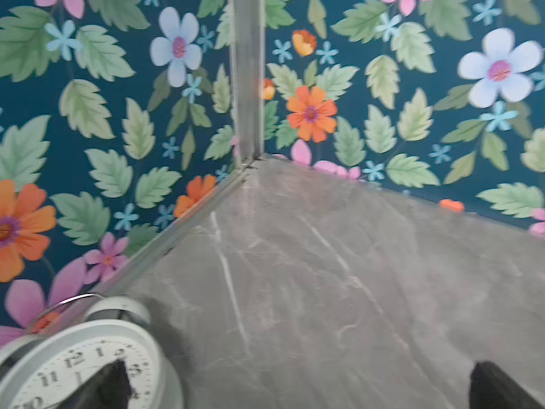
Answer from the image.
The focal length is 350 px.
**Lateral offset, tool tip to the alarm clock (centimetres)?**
17 left

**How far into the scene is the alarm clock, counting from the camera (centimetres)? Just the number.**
23

